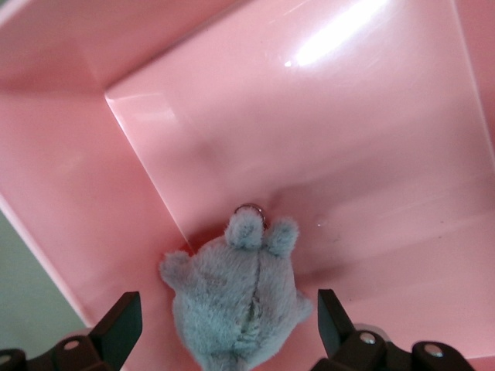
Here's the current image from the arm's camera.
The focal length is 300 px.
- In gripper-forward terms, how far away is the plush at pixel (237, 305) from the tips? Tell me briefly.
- The approach-axis offset between the TCP and the plush at pixel (237, 305) is 1.1 centimeters.
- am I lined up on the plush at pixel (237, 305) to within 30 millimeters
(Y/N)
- Y.
